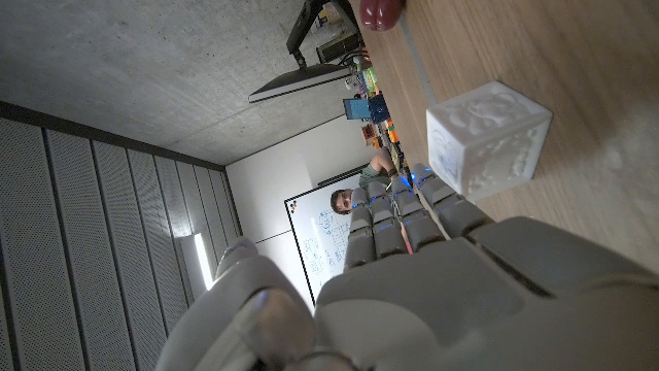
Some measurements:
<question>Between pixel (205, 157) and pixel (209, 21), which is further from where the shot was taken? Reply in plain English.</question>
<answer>Of the two, pixel (209, 21) and pixel (205, 157), the farther is pixel (205, 157).</answer>
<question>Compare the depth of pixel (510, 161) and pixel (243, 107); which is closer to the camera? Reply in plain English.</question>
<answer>Between pixel (243, 107) and pixel (510, 161), the nearer to the camera turns out to be pixel (510, 161).</answer>
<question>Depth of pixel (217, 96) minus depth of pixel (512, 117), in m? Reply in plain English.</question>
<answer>From the viewpoint, pixel (217, 96) is farther than pixel (512, 117) by approximately 1.38 metres.</answer>
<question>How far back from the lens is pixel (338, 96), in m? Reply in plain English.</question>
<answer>Along the camera's viewing axis, pixel (338, 96) is 2.06 metres out.</answer>
